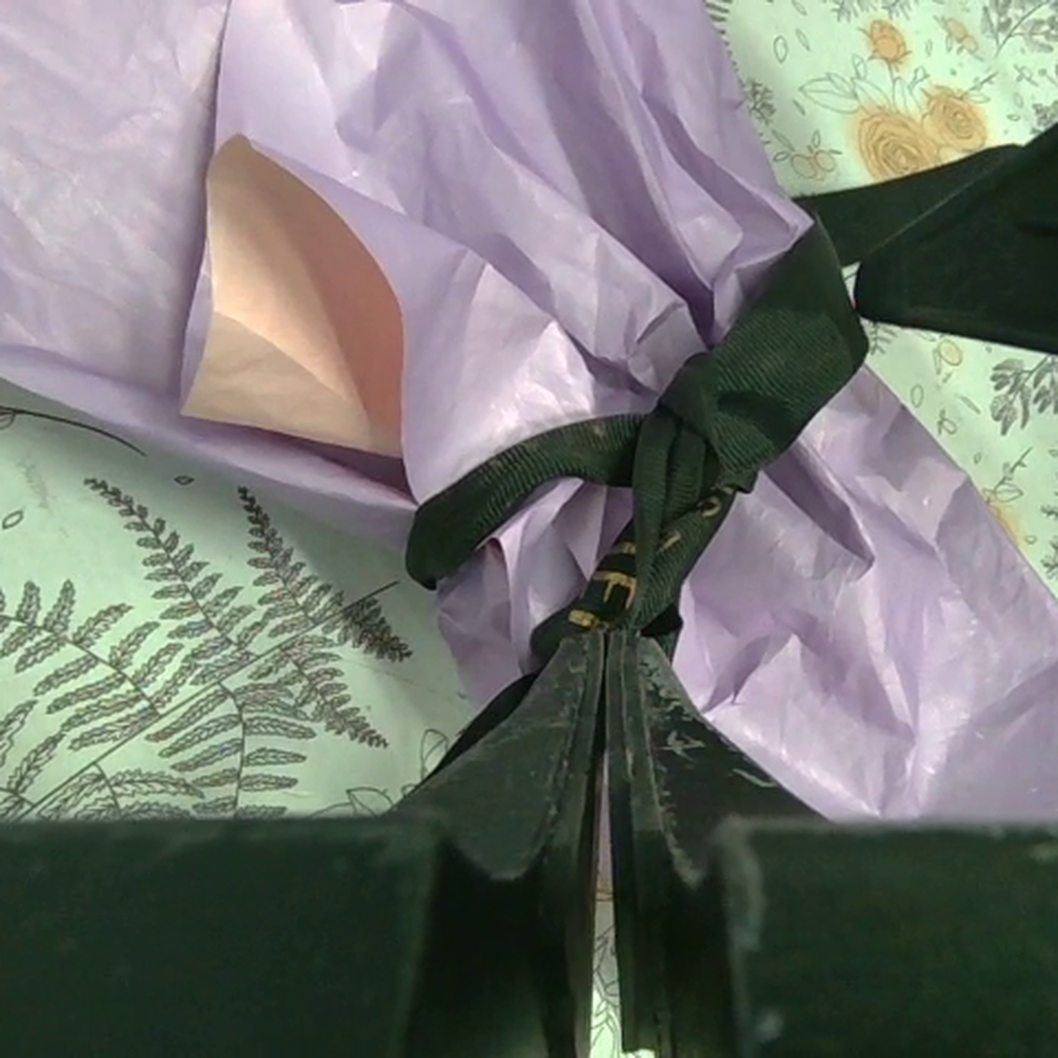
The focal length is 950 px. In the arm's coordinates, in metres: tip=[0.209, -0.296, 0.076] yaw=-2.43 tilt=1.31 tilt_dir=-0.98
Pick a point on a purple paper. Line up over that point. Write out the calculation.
Purple paper: pixel (516, 133)
Where the gripper would land: (491, 736)
Offset right in the picture: about -0.018 m, ignoring height (the point only appears right of the landing spot because of the viewpoint)
Offset up in the picture: about 0.117 m
Picture right, in the arm's axes = (cos(yaw), sin(yaw)) = (cos(-2.43), sin(-2.43)) = (-0.757, -0.653)
Picture up, in the arm's axes = (-sin(yaw), cos(yaw)) = (0.653, -0.757)
Move = offset right * picture right + offset up * picture up = -0.018 * (-0.757, -0.653) + 0.117 * (0.653, -0.757) = (0.090, -0.077) m
New position = tip + move = (0.209, -0.296) + (0.090, -0.077) = (0.299, -0.373) m
Length of the move = sqrt(0.090^2 + (-0.077)^2) = 0.118 m
Already lined up (within 0.02 m)? 0.118 >= 0.02, so no
